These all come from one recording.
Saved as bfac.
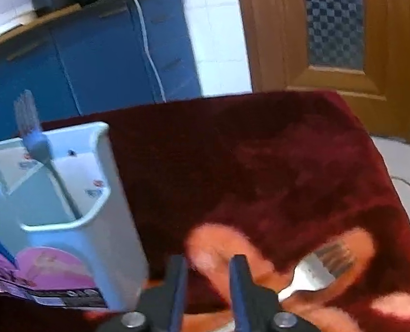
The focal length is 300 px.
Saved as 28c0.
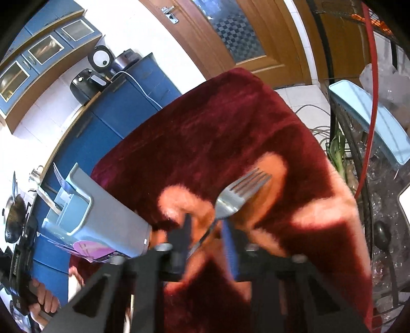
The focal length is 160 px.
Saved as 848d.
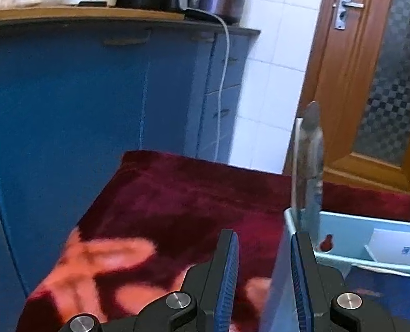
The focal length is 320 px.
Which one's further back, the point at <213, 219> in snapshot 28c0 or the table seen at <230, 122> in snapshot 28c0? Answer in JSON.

{"value": "table seen at <230, 122> in snapshot 28c0"}

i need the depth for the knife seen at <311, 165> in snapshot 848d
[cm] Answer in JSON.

{"value_cm": 18.9}

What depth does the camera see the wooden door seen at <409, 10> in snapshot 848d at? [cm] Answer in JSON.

{"value_cm": 102.7}

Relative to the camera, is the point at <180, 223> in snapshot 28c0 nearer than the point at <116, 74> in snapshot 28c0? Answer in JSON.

{"value": true}

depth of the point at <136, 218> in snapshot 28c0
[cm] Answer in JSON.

{"value_cm": 17.8}

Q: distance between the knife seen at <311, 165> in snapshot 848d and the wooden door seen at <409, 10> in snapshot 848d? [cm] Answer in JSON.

{"value_cm": 132.1}

